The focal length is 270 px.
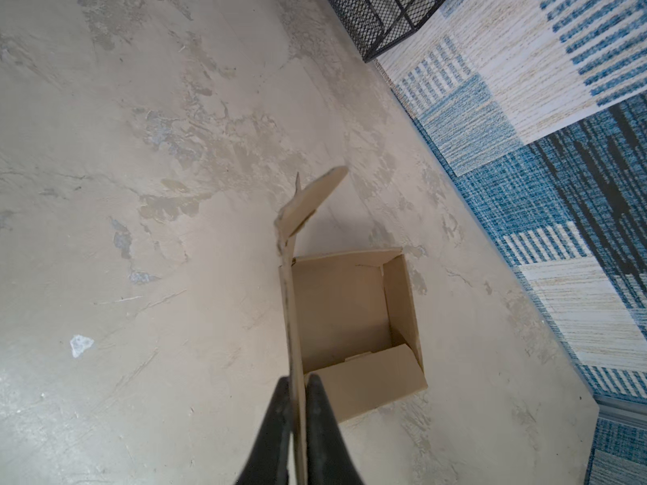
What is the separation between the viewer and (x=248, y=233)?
1.039 ft

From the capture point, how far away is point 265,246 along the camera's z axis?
32.4 centimetres

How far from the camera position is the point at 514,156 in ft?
1.535

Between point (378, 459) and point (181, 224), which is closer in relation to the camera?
point (181, 224)

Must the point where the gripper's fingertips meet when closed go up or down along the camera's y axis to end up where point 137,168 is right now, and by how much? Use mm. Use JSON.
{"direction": "up", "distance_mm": 122}

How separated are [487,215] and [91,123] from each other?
628 millimetres

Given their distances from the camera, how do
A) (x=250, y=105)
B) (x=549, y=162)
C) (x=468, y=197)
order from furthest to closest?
(x=468, y=197)
(x=549, y=162)
(x=250, y=105)

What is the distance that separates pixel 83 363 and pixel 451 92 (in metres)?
0.582

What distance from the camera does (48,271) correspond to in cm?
22.2

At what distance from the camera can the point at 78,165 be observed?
24.5cm

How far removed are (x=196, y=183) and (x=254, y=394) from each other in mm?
226

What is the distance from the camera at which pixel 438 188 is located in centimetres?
49.5

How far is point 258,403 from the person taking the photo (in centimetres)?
29.1

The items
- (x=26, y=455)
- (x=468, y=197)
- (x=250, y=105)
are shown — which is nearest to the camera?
(x=26, y=455)

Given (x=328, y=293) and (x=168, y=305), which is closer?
(x=168, y=305)

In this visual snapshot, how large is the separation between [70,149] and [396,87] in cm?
49.1

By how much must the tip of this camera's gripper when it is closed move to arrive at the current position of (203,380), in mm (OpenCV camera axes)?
(-113, 82, 174)

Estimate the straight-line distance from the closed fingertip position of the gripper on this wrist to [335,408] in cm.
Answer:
22.4

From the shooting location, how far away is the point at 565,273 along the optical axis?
537 mm

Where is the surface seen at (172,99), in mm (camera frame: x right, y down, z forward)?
(-175, -155, 299)

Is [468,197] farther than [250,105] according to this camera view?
Yes

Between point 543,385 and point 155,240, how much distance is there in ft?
2.223

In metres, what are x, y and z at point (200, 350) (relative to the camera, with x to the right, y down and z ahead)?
(-0.127, 0.104, 0.272)

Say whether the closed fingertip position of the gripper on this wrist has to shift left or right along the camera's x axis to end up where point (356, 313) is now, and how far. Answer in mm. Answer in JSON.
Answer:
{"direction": "right", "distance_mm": 51}

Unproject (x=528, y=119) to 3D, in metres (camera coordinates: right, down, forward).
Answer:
(0.298, -0.170, 0.428)

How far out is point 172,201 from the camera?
28.2 centimetres

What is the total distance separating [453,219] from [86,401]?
1.773 feet
